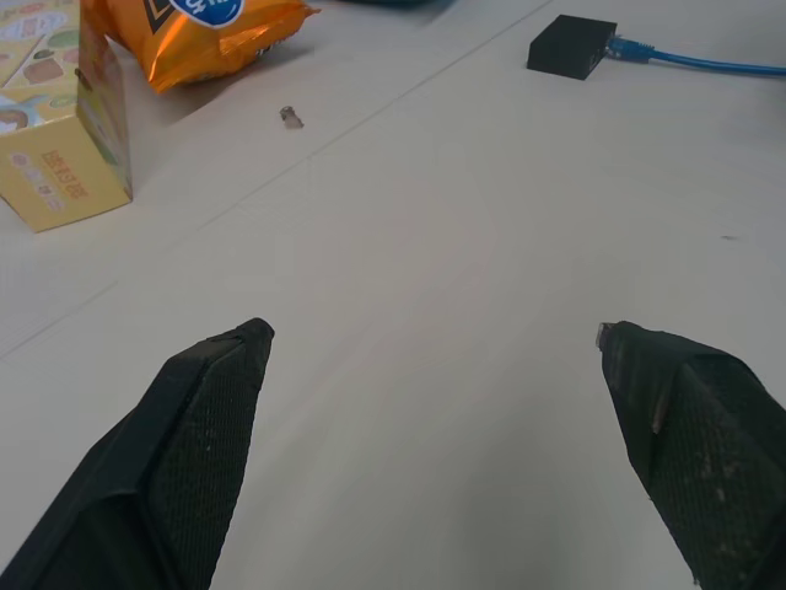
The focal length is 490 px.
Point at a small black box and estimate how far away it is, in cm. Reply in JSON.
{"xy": [569, 49], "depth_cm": 33.6}
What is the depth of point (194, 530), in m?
0.066
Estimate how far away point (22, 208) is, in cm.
27.9
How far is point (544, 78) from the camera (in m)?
0.345
